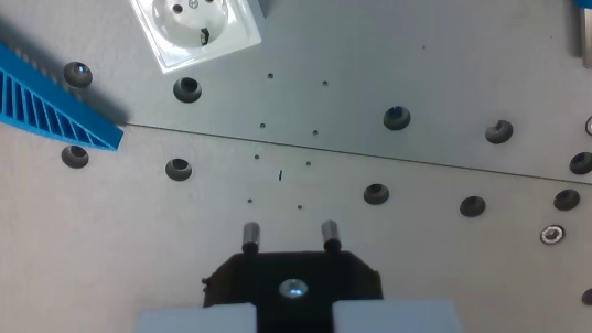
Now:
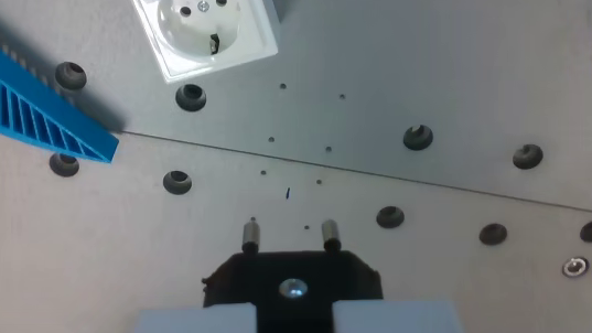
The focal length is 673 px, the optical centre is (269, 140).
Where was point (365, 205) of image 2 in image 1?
[352, 184]
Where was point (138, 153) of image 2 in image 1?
[142, 144]
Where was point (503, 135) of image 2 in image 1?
[475, 112]
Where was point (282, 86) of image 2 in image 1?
[270, 76]
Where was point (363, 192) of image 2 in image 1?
[349, 171]
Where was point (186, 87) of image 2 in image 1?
[183, 81]
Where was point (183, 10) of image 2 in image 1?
[175, 7]
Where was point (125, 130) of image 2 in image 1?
[128, 123]
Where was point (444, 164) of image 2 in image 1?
[423, 142]
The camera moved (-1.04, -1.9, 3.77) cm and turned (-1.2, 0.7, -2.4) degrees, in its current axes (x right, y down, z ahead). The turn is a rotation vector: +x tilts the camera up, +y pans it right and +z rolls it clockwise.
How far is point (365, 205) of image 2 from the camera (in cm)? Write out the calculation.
Match in image 1: (352, 184)
Lens distortion: small
Corrected for the turn = (352, 184) rotated by (1.2, -0.7, 2.4) degrees = (342, 173)
Disparity in y = 173 − 205 = -32 px
Pixels from centre = 173 − 140 = 33 px
Depth = (focal length × move down − pixels from centre × move ahead) ÷ disparity = (673 × (-1.9) − 33 × 3.77) ÷ (-32) = (-1278.7 − 124.41) ÷ (-32) = -1403.11 ÷ (-32) = 43.8 cm
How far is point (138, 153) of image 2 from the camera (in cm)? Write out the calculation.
Match in image 1: (142, 144)
Lens distortion: small
Corrected for the turn = (142, 144) rotated by (1.2, -0.7, 2.4) degrees = (134, 124)
Disparity in y = 124 − 153 = -29 px
Pixels from centre = 124 − 140 = -16 px
Depth = (focal length × move down − pixels from centre × move ahead) ÷ disparity = (673 × (-1.9) − (-16) × 3.77) ÷ (-29) = (-1278.7 − (-60.32)) ÷ (-29) = -1218.38 ÷ (-29) = 42.0 cm
